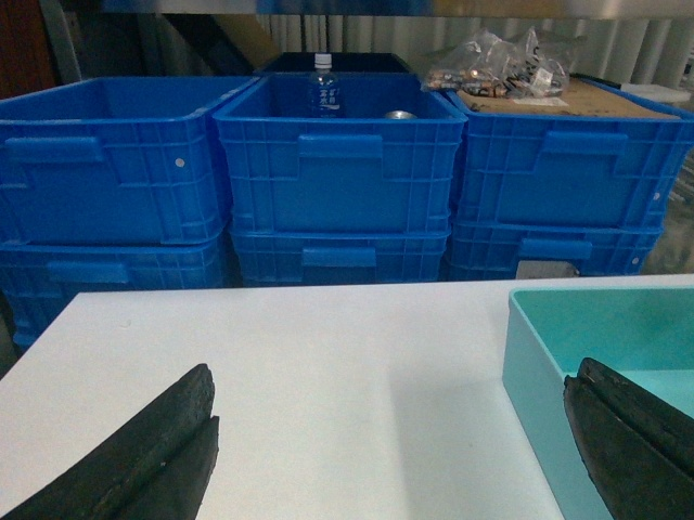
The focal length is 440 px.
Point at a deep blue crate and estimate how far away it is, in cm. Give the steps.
Pixel: (364, 172)
Edge pixels: (227, 153), (453, 153)
Span in the image = 453 - 227 = 226 px
Physical span ≈ 28.6 cm
Distance from the camera = focal length · physical span / span in the image = 440 · 28.6 / 226 = 55.7 cm
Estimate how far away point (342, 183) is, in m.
0.571
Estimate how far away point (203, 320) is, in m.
0.524
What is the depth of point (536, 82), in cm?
75.3
